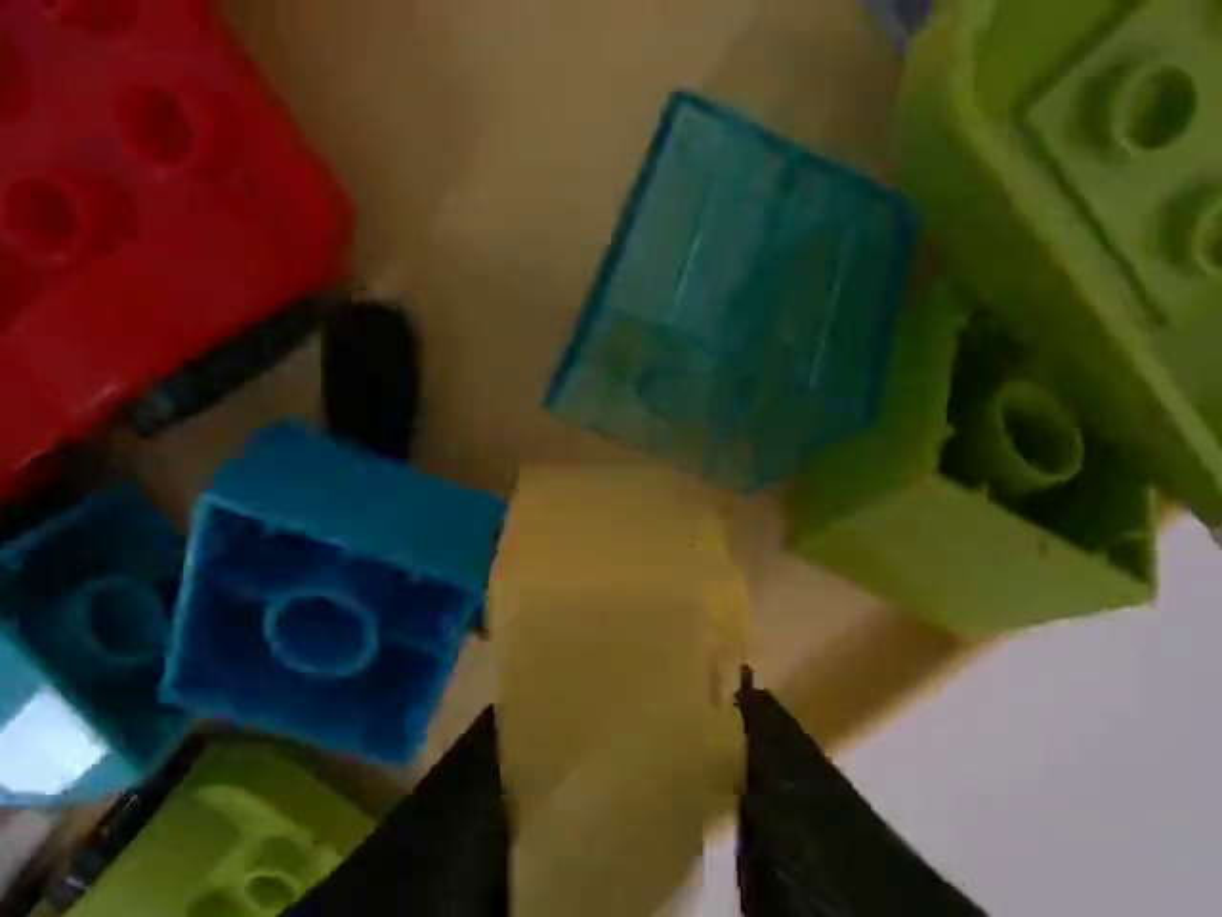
**Question:** For a two-finger grasp, how wide is the blue brick @ x=325, y=591?
**Answer:** roughly 3 cm

**Question:** From this vantage point, how far off is the teal brick @ x=734, y=287?
**Answer:** roughly 8 cm

**Question:** What is the depth value of the blue brick @ x=325, y=591?
**Answer:** roughly 9 cm

**Question:** What distance is the yellow block @ x=623, y=640 from the camera at?
**Answer:** roughly 7 cm

